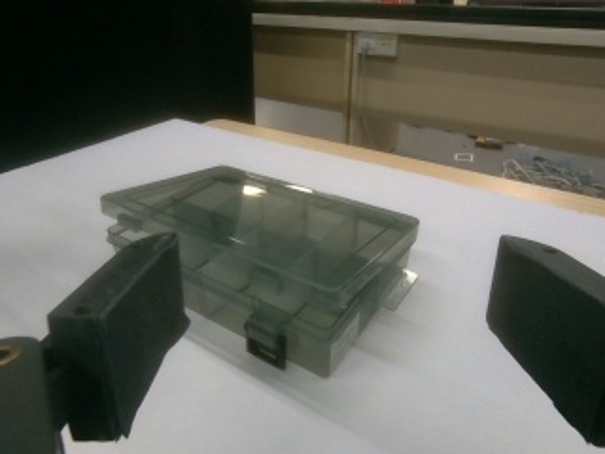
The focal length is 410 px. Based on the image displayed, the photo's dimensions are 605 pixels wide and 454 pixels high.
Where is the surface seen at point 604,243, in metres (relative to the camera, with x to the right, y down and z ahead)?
(0.266, 0.014, 0.363)

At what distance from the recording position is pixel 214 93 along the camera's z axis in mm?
1306

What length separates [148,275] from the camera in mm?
79

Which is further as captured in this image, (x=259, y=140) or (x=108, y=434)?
(x=259, y=140)

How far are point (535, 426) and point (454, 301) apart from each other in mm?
100

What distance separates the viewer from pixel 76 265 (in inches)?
13.10

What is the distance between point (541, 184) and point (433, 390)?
204.5 centimetres

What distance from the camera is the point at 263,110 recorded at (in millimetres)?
2810

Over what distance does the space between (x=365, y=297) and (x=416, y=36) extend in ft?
5.240

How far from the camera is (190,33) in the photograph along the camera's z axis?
3.776 feet

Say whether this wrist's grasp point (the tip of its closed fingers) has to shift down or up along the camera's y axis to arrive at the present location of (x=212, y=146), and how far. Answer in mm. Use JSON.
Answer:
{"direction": "up", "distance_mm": 121}

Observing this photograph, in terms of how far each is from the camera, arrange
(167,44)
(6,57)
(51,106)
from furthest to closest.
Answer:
(167,44)
(51,106)
(6,57)

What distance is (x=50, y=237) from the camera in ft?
1.212

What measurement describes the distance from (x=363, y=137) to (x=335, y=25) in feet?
1.676

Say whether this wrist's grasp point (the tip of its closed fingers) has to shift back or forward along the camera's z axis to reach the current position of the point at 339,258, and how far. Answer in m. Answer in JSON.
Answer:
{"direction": "forward", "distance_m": 0.146}

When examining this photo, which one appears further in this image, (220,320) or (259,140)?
(259,140)

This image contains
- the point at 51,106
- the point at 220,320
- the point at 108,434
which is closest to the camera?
the point at 108,434

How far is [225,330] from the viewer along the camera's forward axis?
0.884ft

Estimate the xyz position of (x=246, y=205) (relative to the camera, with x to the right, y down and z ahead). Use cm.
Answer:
(-4.9, -1.9, 36.1)

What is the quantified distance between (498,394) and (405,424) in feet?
0.192

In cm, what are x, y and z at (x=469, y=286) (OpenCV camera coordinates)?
(12.6, 4.5, 31.1)

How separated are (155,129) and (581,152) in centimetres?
150.6

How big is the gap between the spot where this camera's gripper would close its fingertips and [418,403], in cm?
15.1

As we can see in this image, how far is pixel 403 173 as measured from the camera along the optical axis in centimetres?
49.4

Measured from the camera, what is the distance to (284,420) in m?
0.214

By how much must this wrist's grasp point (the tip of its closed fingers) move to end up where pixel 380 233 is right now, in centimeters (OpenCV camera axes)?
(5.1, -0.4, 19.6)

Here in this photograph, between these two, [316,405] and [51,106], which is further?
[51,106]
